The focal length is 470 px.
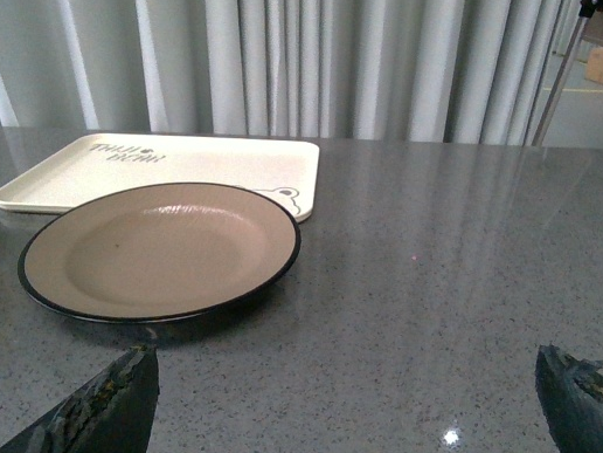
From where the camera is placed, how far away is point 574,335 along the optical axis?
0.362 metres

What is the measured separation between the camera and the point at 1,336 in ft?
1.136

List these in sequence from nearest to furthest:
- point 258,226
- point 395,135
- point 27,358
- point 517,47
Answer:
1. point 27,358
2. point 258,226
3. point 517,47
4. point 395,135

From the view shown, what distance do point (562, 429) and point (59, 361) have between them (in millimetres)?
330

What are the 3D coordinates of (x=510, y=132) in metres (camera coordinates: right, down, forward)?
(0.360, -0.161, 0.813)

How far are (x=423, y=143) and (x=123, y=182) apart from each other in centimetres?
49.0

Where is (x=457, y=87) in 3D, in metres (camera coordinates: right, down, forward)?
(0.262, -0.233, 0.793)

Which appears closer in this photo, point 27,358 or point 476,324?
point 27,358

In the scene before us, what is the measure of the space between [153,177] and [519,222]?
0.463 metres

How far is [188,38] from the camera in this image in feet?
2.511

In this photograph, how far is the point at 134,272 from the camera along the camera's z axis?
1.286 ft

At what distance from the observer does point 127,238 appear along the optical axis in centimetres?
43.6

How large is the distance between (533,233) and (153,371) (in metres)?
0.511

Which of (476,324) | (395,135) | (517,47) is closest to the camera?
(476,324)

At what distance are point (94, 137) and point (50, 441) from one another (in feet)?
2.503

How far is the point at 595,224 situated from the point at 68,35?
793 millimetres

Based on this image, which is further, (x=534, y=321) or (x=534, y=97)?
(x=534, y=97)

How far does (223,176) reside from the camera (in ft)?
2.077

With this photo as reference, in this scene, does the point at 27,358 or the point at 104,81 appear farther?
the point at 104,81

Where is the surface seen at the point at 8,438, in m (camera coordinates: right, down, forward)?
(-0.174, 0.126, 0.266)

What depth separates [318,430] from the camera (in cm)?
27.6

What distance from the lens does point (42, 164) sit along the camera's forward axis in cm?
63.0

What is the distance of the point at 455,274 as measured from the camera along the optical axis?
0.437 metres
